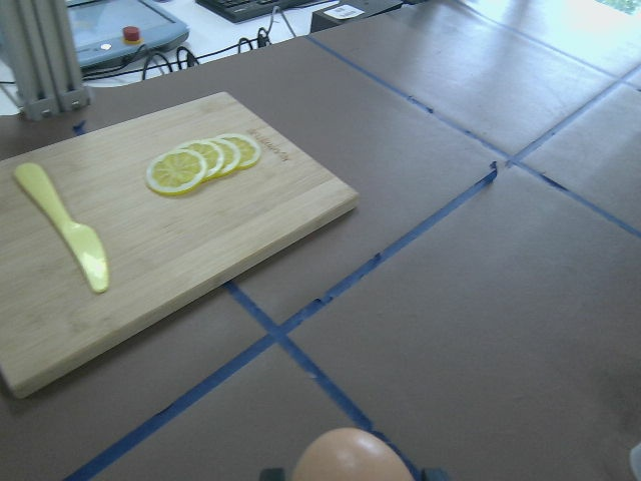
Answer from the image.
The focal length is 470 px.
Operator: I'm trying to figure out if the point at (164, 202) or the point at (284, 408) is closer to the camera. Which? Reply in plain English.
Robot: The nearer one is the point at (284, 408).
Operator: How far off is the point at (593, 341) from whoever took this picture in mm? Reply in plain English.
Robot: Close to 414 mm.
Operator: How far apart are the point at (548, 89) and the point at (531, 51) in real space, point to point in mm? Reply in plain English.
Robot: It's about 150 mm.
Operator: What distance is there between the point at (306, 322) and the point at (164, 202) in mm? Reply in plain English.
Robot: Close to 176 mm.
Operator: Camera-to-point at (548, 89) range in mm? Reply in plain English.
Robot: 759 mm, roughly.
